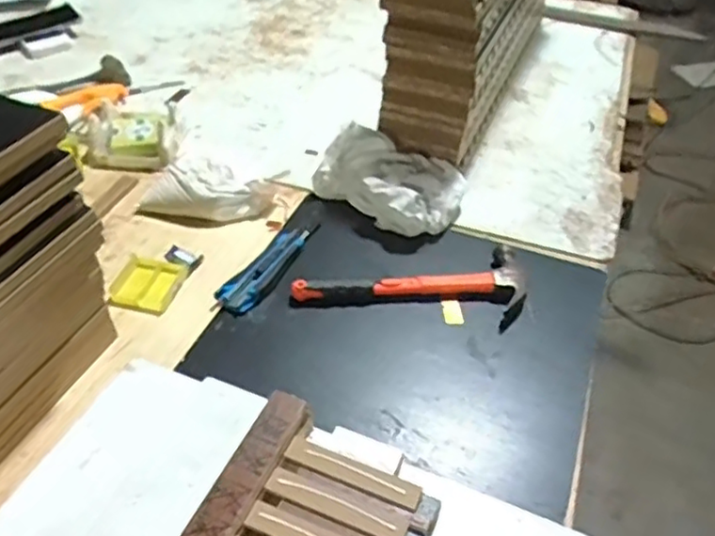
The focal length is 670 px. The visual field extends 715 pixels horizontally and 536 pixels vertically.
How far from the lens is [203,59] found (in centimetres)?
107.7

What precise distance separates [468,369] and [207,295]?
0.918ft

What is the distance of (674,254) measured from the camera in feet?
6.914

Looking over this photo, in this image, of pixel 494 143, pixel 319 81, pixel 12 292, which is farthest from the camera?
pixel 319 81

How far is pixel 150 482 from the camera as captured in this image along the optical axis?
52.3cm

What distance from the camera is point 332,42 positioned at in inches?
44.47

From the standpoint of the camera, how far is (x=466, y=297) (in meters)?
0.711

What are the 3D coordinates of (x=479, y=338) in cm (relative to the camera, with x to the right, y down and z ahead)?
(12.5, 7.2, 69.0)

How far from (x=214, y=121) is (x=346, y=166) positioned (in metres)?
0.253

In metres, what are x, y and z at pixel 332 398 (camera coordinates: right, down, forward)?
(-0.023, 0.119, 0.612)

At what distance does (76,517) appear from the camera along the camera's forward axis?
0.504 metres

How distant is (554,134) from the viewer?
0.956 meters

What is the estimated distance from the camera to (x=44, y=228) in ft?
1.804

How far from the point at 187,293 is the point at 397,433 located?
26.8 centimetres

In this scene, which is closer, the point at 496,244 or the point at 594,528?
the point at 496,244

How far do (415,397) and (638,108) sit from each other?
1.769 metres

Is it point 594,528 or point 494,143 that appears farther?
point 594,528

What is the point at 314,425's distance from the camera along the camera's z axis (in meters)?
0.590

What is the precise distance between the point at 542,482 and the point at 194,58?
0.843 m

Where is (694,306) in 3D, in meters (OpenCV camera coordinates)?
(0.973, 0.110, 1.934)

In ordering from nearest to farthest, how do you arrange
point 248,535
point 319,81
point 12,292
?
point 248,535 < point 12,292 < point 319,81

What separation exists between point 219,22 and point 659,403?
1.309 metres

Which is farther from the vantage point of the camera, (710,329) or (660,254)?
(660,254)
